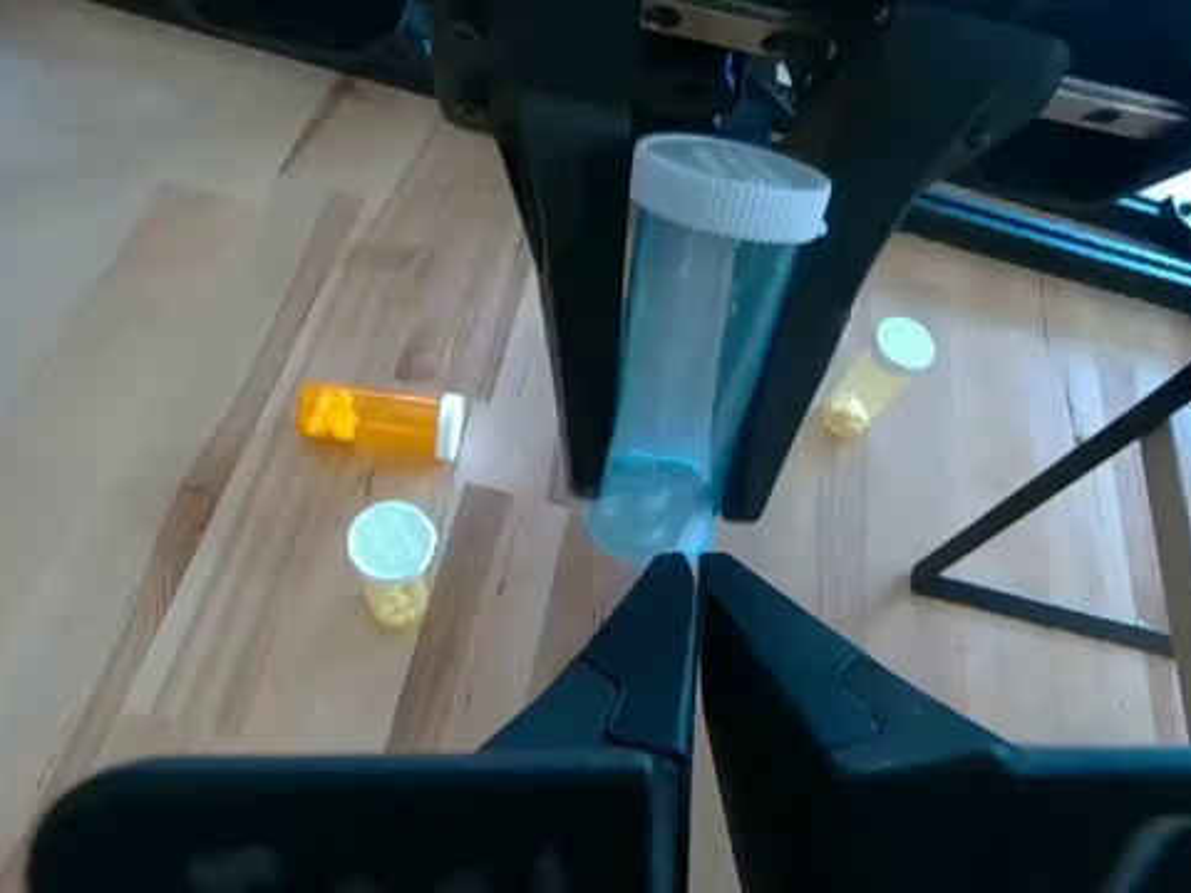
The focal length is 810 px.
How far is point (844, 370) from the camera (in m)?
0.40
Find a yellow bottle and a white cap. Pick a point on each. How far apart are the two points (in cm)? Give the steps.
Yellow bottle: at (378, 420), depth ≈ 32.3 cm
White cap: at (725, 187), depth ≈ 9.7 cm
Gap across the image ≈ 11.4 cm
Depth gap = 32.3 − 9.7 = 22.6 cm
Straight-line distance = √(gap across the image² + depth gap²) = √(11.4² + 22.6²) = 25.3 cm
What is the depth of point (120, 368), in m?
0.32
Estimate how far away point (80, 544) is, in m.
0.29
